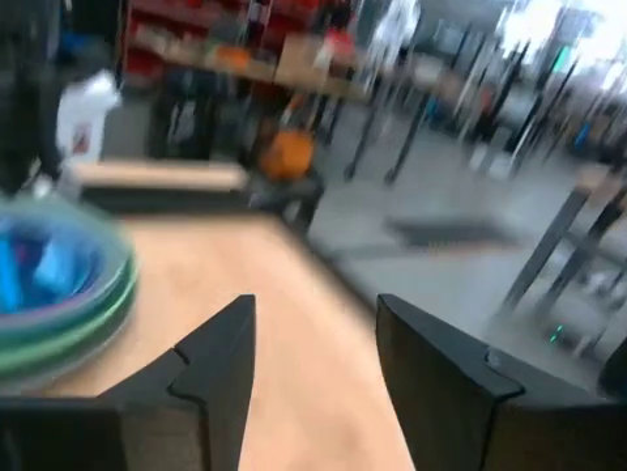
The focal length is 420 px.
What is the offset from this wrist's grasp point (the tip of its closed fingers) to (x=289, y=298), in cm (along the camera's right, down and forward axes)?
(-2.9, 5.5, 38.3)

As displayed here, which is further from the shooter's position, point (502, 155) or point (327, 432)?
point (502, 155)

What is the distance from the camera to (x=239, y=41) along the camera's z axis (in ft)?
11.649

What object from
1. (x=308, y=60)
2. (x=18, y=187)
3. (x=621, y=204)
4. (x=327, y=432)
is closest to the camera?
(x=18, y=187)

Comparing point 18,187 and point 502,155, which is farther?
point 502,155

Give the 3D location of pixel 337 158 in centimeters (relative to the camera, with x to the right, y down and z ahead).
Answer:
(23.4, -77.2, 432.0)

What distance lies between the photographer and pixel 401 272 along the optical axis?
2586 millimetres

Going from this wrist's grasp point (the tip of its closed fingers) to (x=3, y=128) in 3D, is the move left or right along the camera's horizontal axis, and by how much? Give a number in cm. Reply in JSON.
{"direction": "left", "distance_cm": 20.9}

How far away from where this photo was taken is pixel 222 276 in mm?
489

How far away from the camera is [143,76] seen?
358.6 centimetres

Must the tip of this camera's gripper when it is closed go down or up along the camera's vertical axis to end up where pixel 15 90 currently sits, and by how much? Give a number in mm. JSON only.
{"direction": "up", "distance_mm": 117}

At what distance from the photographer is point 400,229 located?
3.177 m

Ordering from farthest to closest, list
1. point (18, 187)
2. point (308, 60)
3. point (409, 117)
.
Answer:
point (409, 117), point (308, 60), point (18, 187)

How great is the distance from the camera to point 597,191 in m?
2.256

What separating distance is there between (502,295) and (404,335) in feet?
9.567

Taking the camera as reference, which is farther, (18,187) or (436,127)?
(436,127)

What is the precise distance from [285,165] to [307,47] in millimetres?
858

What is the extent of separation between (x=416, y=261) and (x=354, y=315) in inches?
93.13

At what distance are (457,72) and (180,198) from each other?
5.190m

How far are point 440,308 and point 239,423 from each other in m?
2.428

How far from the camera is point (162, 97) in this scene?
9.022ft

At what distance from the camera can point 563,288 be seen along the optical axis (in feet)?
9.772

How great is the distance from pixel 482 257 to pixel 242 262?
9.810ft

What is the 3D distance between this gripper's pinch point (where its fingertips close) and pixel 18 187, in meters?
0.266

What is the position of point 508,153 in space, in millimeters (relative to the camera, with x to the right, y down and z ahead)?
(2310, -972, 5249)

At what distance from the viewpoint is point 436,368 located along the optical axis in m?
0.076

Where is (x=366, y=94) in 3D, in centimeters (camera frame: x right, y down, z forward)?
(41.9, -113.4, 346.5)
